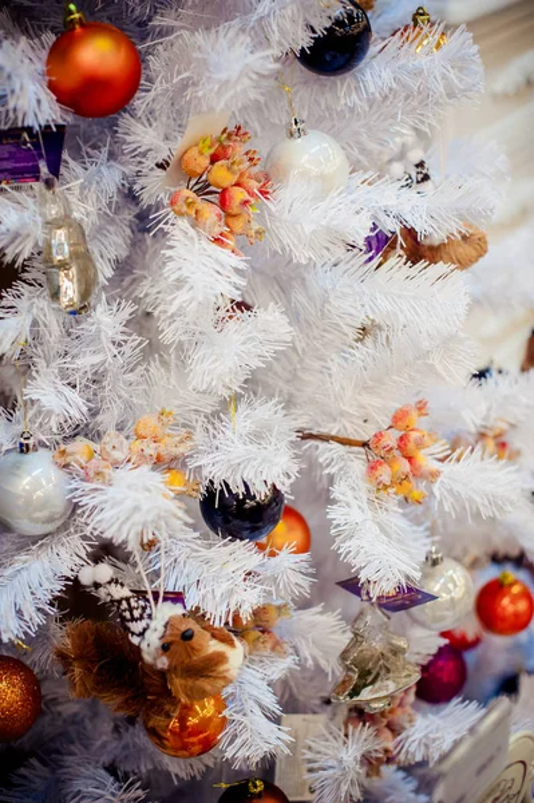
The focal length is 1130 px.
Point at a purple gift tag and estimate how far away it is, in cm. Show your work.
Position in the image: (390, 598)
Edges: (336, 584), (436, 598)
Size in the image = √((436 − 336)² + (598 − 584)²) = 101 px
Physical size ≈ 8.0 cm
Depth = focal length × physical size ÷ size in the image = 1130 × 8.0 ÷ 101 = 89.5 cm
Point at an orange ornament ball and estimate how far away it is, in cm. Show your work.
Position in the image: (93, 67)
Edges: (70, 4), (113, 113)
Size in the image = √((113 − 70)² + (113 − 4)²) = 117 px
Physical size ≈ 7.5 cm
Depth = focal length × physical size ÷ size in the image = 1130 × 7.5 ÷ 117 = 72.4 cm
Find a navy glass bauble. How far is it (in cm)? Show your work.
Position in the image: (241, 511)
Edges: (201, 510), (281, 514)
Size in the image = √((281 − 201)² + (514 − 510)²) = 80 px
Physical size ≈ 5.9 cm
Depth = focal length × physical size ÷ size in the image = 1130 × 5.9 ÷ 80 = 83.3 cm
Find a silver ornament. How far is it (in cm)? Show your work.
Position in the image: (64, 250)
Edges: (48, 174), (79, 312)
Size in the image = √((79 − 48)² + (312 − 174)²) = 141 px
Physical size ≈ 9.4 cm
Depth = focal length × physical size ÷ size in the image = 1130 × 9.4 ÷ 141 = 75.3 cm
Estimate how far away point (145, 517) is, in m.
0.710
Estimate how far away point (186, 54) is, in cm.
76.6
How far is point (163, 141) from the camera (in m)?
0.815
